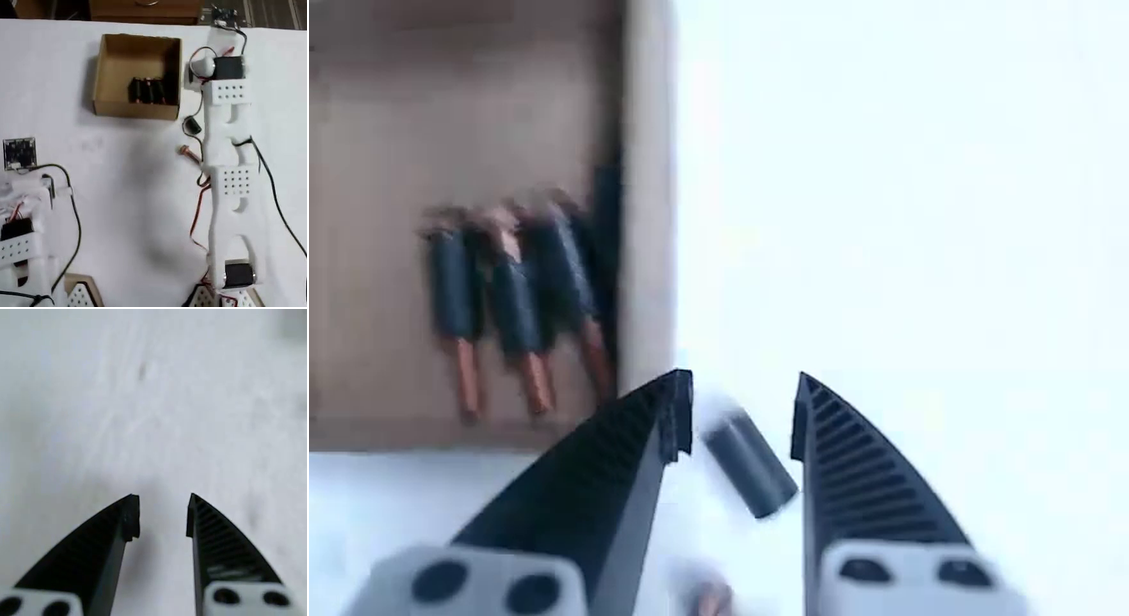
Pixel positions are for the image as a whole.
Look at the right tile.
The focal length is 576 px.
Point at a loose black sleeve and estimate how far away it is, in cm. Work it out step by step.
Pixel: (747, 470)
Edge pixels: (719, 419), (780, 508)
Size in the image = √((780 − 719)² + (508 − 419)²) = 108 px
Real size ≈ 3.4 cm
Depth = focal length × real size ÷ size in the image = 576 × 3.4 ÷ 108 = 18.1 cm
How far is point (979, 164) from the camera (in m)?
0.20
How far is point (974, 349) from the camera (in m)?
0.20
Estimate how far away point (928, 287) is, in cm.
20.1
